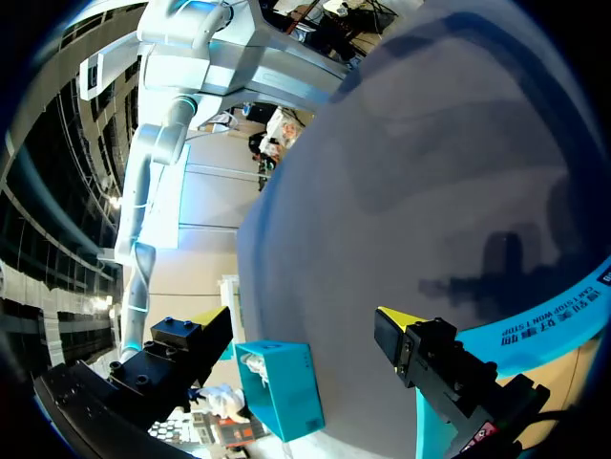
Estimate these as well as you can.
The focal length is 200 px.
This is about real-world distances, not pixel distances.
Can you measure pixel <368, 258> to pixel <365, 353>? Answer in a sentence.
A straight line from pixel <368, 258> to pixel <365, 353> would be 19.8 cm long.
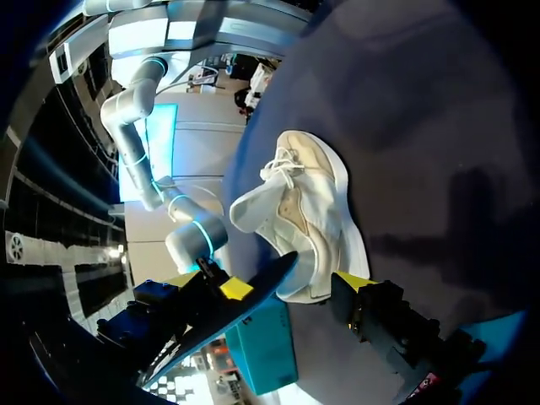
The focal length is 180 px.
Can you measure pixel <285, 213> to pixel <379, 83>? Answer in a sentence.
A straight line from pixel <285, 213> to pixel <379, 83> would be 22.5 cm long.
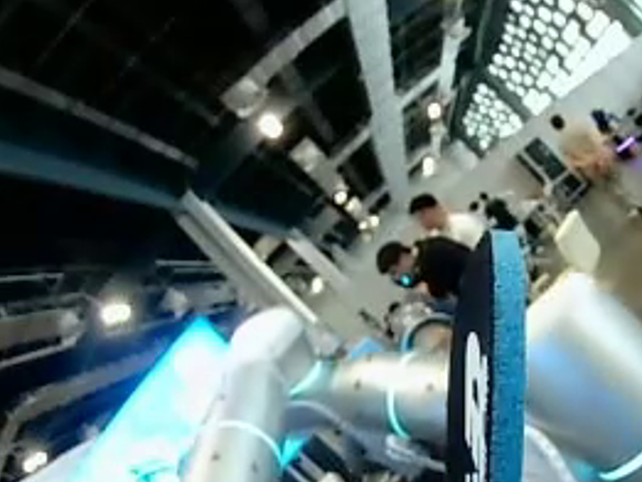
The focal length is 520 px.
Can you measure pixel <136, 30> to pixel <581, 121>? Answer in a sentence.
A straight line from pixel <136, 30> to pixel <581, 121> would be 615.3 cm long.
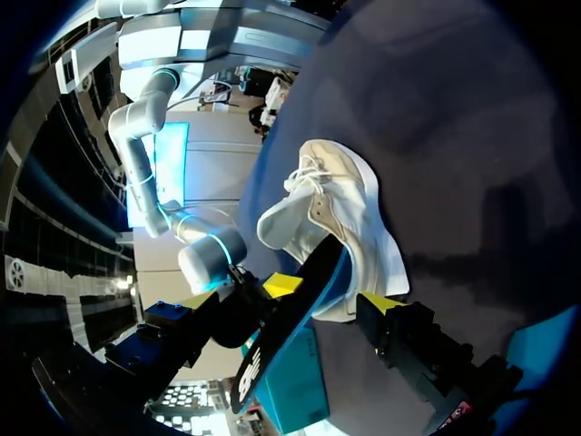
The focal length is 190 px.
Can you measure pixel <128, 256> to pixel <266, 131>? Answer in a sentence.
A straight line from pixel <128, 256> to pixel <266, 131> would be 566.7 cm long.
